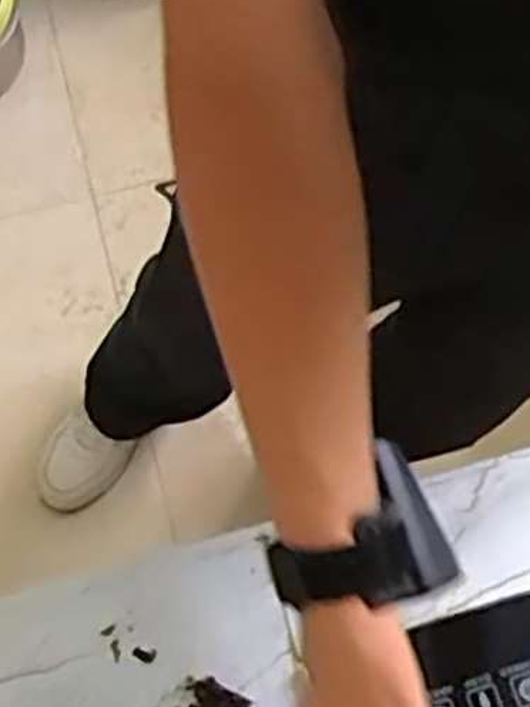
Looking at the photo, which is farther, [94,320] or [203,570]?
[94,320]

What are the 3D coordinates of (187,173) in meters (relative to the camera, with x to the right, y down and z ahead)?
(-0.028, -0.066, 0.337)

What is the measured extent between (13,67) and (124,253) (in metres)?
0.351

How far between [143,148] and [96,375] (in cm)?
42.4

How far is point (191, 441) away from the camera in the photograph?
4.305 feet

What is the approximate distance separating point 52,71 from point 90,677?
115.8 cm

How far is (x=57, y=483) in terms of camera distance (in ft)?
4.132

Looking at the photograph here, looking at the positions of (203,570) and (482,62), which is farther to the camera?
(203,570)

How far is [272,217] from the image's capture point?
1.100ft

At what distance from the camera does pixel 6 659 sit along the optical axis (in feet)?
1.668

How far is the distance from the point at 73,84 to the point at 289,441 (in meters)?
1.235

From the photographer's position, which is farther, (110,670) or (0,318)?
(0,318)

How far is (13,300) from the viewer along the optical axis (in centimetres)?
137.6

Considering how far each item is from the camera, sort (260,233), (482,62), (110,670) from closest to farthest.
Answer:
(260,233) < (482,62) < (110,670)

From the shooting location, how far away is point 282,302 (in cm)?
34.2

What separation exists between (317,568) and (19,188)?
118.6 cm

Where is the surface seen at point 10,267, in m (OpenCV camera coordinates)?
(-0.377, -0.129, 1.384)

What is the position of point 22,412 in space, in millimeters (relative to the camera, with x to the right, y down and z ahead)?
(-345, 83, 1336)

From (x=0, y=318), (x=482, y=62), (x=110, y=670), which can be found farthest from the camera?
(x=0, y=318)

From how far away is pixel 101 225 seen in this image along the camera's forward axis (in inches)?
56.20

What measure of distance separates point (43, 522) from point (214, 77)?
104.7cm

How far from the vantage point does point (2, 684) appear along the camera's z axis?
50.2 cm

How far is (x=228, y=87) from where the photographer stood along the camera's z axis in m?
0.319
